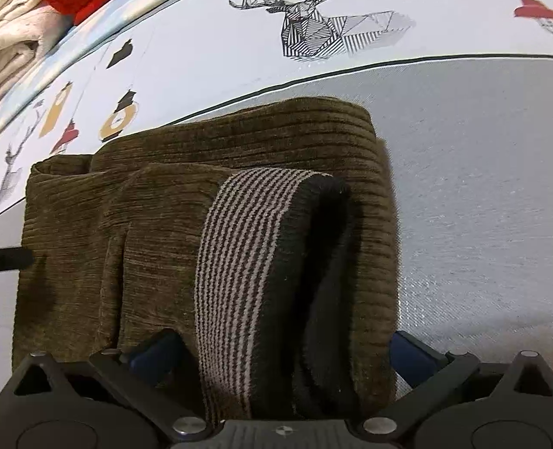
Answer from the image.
Query: The spot at pixel (361, 252) — depth?
Result: Looks like 15.2 centimetres.
Query: How much deeper does the spot at pixel (483, 90) sit in the image than the spot at pixel (398, 416)?
Result: About 12.7 centimetres further away.
Query: the spot at pixel (30, 256) or the spot at pixel (351, 402) nearer to camera
Result: The spot at pixel (351, 402) sits closer.
Query: quick q: the spot at pixel (458, 280) under 8 centimetres from the cam? Write 1 for yes and 0 for no.
Result: 0
Query: What's the z-distance of the spot at pixel (88, 267) from the camera?
Result: 20.8 centimetres.
Query: How far apart are the spot at pixel (398, 416) and the spot at pixel (351, 402) in real space, point to point?
Result: Approximately 7.9 centimetres.
